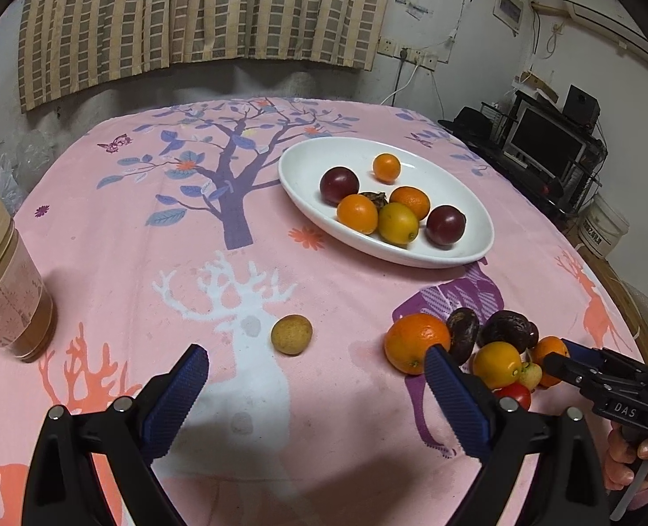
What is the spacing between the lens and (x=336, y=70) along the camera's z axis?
0.939 meters

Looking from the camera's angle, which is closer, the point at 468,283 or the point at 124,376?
the point at 124,376

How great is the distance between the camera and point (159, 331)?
0.507ft

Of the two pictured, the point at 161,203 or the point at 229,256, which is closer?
the point at 229,256

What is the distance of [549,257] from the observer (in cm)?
31.3

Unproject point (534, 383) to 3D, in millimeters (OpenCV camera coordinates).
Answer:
(171, 94, 153)

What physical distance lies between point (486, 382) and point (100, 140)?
2.118 ft

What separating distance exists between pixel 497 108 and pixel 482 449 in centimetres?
169.7

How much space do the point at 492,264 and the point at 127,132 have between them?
0.617 metres

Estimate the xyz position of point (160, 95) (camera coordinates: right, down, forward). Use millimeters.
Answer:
(-619, -654, 758)

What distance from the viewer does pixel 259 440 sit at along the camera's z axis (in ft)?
0.406

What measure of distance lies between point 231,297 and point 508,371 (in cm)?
20.4

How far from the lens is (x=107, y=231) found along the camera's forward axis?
0.669 ft

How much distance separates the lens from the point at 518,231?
34.4 centimetres

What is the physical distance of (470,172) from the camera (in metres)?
0.449

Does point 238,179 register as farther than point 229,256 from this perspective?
Yes

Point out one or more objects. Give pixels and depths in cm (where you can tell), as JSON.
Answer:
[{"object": "tan longan", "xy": [291, 334], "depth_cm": 15.7}, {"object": "big mandarin", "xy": [550, 346]}, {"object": "monitor", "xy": [545, 141]}, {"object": "white oval plate", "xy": [306, 158], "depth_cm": 32.2}]

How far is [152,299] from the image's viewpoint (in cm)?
17.0
